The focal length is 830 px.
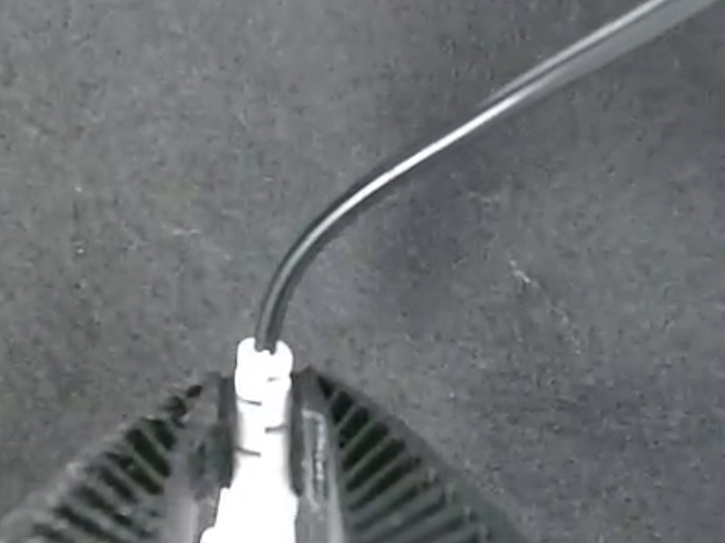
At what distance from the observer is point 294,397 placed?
13.0 centimetres

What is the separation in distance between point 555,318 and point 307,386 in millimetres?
63

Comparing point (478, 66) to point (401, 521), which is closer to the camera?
point (401, 521)

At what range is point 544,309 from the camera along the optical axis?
0.170 m

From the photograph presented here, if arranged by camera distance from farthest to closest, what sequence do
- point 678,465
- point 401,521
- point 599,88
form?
point 678,465 > point 599,88 > point 401,521

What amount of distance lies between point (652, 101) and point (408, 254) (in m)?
0.053

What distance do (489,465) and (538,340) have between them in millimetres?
30

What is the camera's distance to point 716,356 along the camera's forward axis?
0.561 feet

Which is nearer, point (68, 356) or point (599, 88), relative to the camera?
point (599, 88)

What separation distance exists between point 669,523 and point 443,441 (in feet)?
0.167

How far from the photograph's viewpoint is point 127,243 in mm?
172

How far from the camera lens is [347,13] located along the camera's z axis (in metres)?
0.156

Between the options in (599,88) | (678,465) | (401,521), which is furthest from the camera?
(678,465)

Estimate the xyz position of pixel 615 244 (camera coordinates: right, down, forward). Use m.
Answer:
(0.049, -0.005, 0.166)

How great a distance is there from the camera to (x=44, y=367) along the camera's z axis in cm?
18.1

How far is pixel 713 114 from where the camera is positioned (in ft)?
0.516

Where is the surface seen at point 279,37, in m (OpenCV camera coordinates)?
(-0.016, -0.044, 0.158)

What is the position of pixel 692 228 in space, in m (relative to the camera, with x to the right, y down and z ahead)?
(0.062, -0.008, 0.164)

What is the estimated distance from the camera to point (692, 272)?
0.546 ft

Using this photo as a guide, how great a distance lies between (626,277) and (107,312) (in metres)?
0.107

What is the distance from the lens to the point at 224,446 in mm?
125
